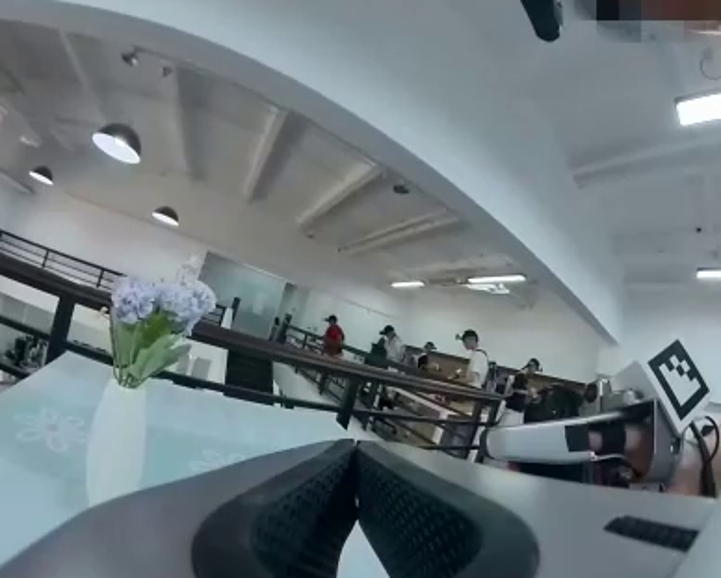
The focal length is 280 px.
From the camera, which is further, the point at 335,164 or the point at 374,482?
the point at 335,164

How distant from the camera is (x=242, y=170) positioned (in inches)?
183.51

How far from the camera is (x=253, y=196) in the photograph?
5.399m

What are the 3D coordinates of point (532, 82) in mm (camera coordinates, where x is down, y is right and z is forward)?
(-1811, 1492, 1935)

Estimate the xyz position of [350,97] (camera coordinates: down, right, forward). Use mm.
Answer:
(-998, -50, 1312)

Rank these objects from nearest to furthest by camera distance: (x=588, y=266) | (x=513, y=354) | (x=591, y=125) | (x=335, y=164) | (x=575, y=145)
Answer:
(x=591, y=125) → (x=575, y=145) → (x=588, y=266) → (x=335, y=164) → (x=513, y=354)

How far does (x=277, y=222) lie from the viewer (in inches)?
222.99

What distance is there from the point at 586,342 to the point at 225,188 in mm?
7296

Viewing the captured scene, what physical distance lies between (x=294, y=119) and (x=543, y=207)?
10.203 feet

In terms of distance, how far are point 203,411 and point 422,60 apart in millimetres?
2317

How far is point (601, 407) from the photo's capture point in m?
0.183

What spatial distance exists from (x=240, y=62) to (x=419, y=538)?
1.638 m

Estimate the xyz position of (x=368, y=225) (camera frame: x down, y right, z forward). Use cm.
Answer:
(-122.0, 16.1, 534.6)

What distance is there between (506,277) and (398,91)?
4.102m

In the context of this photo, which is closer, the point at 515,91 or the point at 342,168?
the point at 515,91

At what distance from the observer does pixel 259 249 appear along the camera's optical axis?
552.5cm

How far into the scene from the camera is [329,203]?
190.86 inches

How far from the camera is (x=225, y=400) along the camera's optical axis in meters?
0.901

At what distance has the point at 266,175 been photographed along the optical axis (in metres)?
4.743

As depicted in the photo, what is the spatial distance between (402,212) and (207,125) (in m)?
3.373

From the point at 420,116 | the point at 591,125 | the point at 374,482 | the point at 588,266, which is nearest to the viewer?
the point at 374,482

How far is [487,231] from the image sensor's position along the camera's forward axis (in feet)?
6.690
